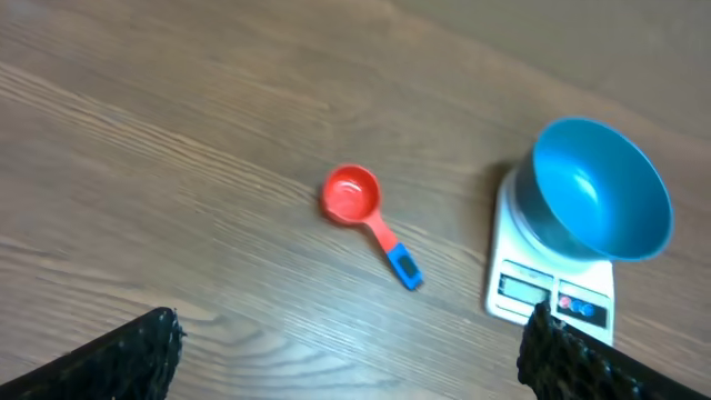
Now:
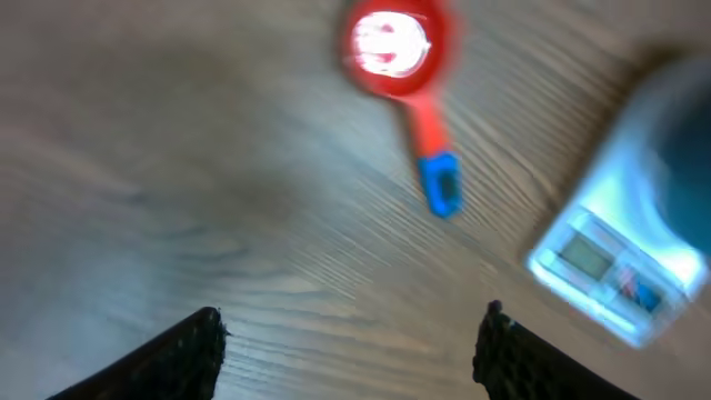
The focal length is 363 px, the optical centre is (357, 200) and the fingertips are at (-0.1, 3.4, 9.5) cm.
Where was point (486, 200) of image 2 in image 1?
[440, 273]
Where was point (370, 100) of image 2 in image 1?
[344, 230]
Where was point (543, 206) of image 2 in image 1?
[480, 268]
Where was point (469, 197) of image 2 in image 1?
[428, 273]
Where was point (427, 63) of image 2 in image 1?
[370, 201]
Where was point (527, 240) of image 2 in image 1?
[480, 293]
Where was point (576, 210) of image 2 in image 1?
[499, 262]
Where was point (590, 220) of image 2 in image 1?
[513, 266]
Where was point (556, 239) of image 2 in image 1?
[497, 285]
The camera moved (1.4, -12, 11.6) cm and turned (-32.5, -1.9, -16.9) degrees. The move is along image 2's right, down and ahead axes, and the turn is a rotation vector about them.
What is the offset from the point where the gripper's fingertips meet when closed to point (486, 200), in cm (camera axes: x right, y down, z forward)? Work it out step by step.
Match in image 1: (440, 273)
Lens distortion: small
Without the rotation = (440, 273) rotated by (32.5, 1.9, 16.9) degrees = (462, 88)
Shift in y = 88 − 200 = -112 px
Pixels from centre = 88 − 200 = -112 px
Depth = (focal length × move down − pixels from centre × move ahead) / shift = (363 × (-12) − (-112) × 11.6) / (-112) = (-4356 − (-1299.2)) / (-112) = -3056.8 / (-112) = 27.3 cm
Right of the camera = (x − centre x) × depth / focal length = (486 − 357) × 27.3 / 363 = 9.7 cm
Down from the camera = (y − centre y) × depth / focal length = (200 − 200) × 27.3 / 363 = 0.0 cm
Offset = (right, down, depth) − fingertips = (9.7, 0.0, 27.3) − (-0.1, 3.4, 9.5) = (9.8, -3.4, 17.8) cm
Between the fingers? no
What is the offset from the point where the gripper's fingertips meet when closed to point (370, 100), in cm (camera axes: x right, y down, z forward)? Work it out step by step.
Match in image 1: (344, 230)
Lens distortion: small
Without the rotation = (344, 230) rotated by (32.5, 1.9, 16.9) degrees = (380, 8)
Shift in y = 8 − 100 = -92 px
Pixels from centre = 8 − 200 = -192 px
Depth = (focal length × move down − pixels from centre × move ahead) / shift = (363 × (-12) − (-192) × 11.6) / (-92) = (-4356 − (-2227.2)) / (-92) = -2128.8 / (-92) = 23.1 cm
Right of the camera = (x − centre x) × depth / focal length = (370 − 357) × 23.1 / 363 = 0.8 cm
Down from the camera = (y − centre y) × depth / focal length = (100 − 200) × 23.1 / 363 = -6.4 cm
Offset = (right, down, depth) − fingertips = (0.8, -6.4, 23.1) − (-0.1, 3.4, 9.5) = (0.9, -9.8, 13.6) cm
Between the fingers? no
